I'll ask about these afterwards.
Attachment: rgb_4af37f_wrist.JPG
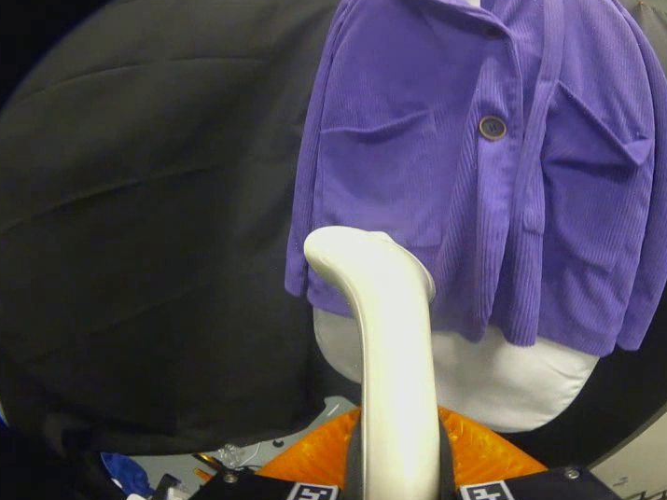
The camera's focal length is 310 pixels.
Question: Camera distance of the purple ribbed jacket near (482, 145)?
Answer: 198 mm.

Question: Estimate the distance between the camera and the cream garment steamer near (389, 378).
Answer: 106 mm.

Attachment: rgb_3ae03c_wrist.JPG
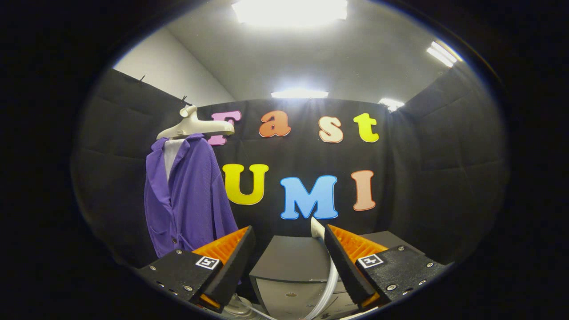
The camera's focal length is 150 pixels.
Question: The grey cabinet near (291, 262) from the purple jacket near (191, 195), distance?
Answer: 374 mm.

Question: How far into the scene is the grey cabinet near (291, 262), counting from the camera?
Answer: 360 mm.

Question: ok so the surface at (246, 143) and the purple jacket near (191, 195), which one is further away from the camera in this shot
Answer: The surface at (246, 143).

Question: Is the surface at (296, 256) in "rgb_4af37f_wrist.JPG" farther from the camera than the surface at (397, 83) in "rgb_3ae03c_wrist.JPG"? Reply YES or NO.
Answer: NO.

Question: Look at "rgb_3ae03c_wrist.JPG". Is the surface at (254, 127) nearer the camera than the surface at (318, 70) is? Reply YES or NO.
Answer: YES.

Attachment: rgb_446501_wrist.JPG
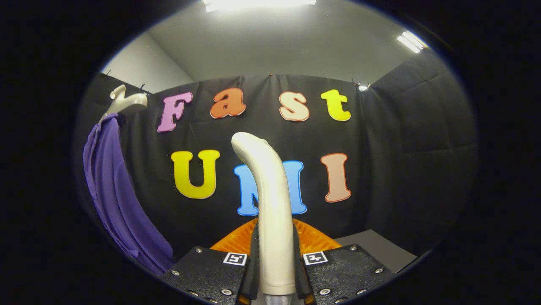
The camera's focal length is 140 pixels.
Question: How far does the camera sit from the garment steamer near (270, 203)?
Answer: 113 mm.

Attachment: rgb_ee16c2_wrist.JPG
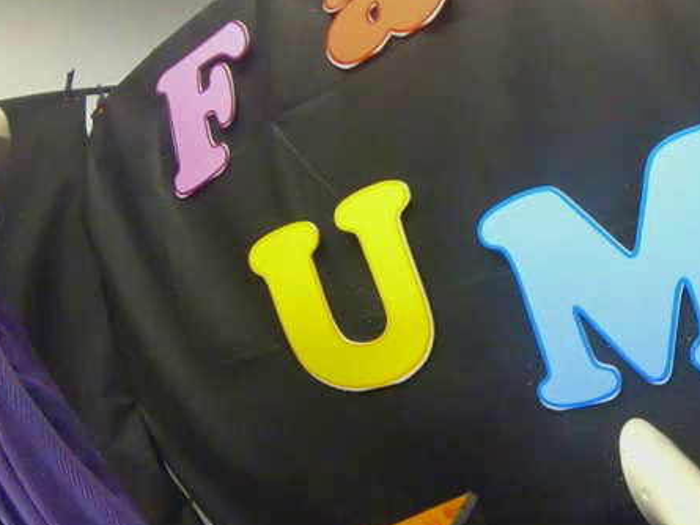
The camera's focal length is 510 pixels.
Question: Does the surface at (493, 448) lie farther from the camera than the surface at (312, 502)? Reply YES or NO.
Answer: NO.

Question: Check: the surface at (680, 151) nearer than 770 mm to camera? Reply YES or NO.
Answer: YES.

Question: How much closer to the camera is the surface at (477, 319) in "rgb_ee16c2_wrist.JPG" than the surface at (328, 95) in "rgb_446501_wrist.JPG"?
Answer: 147 mm.

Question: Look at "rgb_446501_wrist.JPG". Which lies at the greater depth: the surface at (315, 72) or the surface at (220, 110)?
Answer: The surface at (315, 72).

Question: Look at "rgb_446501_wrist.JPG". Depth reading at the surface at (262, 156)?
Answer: 143 mm.

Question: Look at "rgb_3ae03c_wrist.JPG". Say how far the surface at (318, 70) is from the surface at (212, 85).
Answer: 2068 mm.

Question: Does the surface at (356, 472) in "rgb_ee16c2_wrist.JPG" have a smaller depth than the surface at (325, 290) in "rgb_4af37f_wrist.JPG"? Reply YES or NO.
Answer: NO.

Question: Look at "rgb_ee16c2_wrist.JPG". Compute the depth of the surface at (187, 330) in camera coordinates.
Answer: 977 mm.

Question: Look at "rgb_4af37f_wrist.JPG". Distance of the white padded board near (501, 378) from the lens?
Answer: 215 mm.

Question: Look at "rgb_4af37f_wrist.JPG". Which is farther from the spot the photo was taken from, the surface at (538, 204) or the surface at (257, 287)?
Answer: The surface at (257, 287).

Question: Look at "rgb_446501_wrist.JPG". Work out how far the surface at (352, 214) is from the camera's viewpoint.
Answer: 653 mm.

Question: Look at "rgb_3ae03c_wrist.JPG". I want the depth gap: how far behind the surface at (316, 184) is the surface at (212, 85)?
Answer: 1285 mm.

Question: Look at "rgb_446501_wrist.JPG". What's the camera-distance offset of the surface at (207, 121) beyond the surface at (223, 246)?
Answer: 673 mm.

